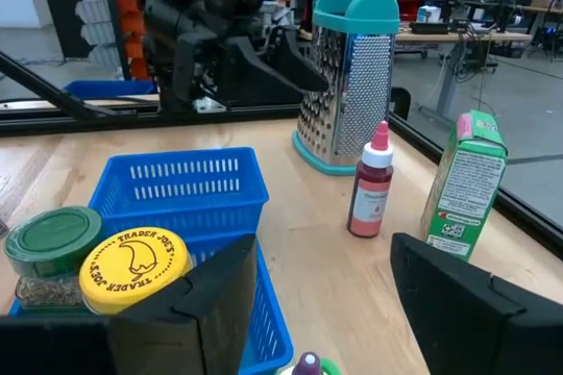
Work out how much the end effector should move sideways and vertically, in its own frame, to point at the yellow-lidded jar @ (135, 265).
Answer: Left 8.5 cm, down 3.2 cm.
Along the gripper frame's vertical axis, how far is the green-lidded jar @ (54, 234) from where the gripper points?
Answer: Down 2.6 cm.
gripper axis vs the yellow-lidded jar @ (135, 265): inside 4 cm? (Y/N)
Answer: N.
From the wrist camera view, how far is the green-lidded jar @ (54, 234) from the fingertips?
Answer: 14.8 cm.
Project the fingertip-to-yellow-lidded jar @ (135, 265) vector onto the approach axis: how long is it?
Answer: 4.0 cm.
